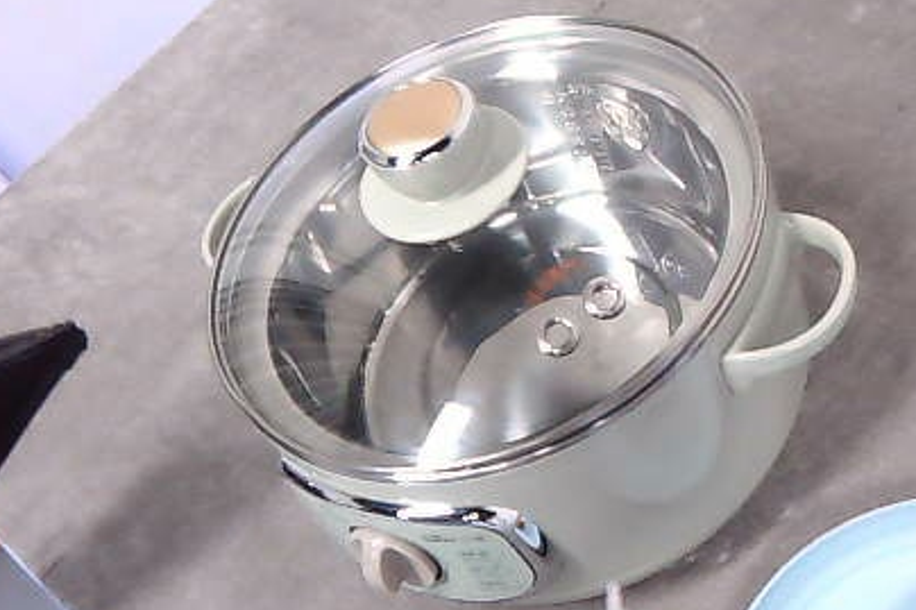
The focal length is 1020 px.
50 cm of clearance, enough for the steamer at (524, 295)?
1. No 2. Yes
2
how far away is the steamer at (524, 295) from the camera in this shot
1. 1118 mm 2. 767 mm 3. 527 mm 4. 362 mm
3
